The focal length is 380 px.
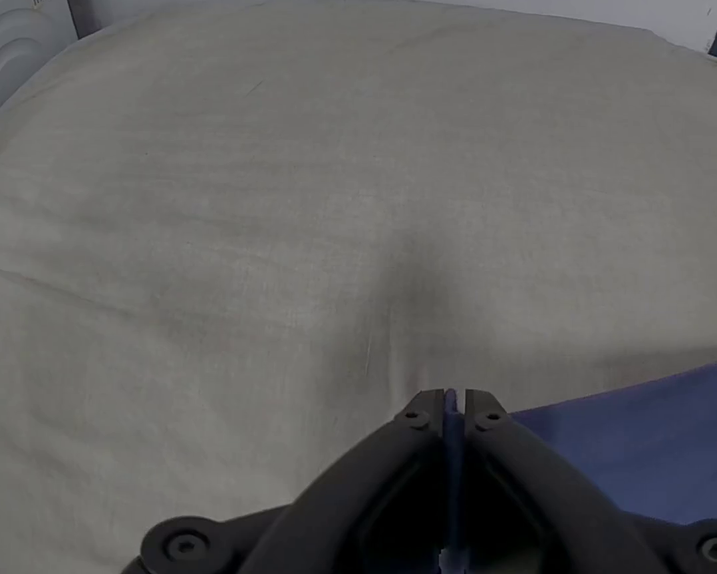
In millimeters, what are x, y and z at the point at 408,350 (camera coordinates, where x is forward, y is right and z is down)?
(222, 28, 38)

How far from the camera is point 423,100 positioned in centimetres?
36.7

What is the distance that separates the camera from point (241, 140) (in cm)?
34.5

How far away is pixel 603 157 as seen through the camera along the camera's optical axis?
298 millimetres

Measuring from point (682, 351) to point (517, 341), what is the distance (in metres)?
0.126

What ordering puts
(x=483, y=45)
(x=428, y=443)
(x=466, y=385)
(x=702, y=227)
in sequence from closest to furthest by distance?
(x=428, y=443)
(x=466, y=385)
(x=702, y=227)
(x=483, y=45)

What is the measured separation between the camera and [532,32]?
502mm

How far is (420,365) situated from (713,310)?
0.766 feet

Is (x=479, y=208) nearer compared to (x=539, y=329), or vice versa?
(x=539, y=329)

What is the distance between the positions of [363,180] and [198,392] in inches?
7.89

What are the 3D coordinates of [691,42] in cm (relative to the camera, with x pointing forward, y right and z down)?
(53.7, 81.3, -61.0)

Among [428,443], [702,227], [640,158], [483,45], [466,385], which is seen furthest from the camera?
[483,45]

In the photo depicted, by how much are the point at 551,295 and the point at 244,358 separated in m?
0.202

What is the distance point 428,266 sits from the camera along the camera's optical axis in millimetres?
251

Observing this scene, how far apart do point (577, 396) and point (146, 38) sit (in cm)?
88.3

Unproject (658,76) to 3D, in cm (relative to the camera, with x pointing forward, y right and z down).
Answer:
(41.3, 48.3, -34.4)

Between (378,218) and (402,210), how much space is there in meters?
0.020

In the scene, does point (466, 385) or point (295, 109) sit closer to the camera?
point (466, 385)

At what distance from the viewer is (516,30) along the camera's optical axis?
19.92 inches

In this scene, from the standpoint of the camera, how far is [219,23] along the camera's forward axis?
22.96 inches

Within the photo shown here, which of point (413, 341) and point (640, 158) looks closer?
point (413, 341)

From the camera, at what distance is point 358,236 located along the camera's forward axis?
0.271 metres

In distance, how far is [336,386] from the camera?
216mm
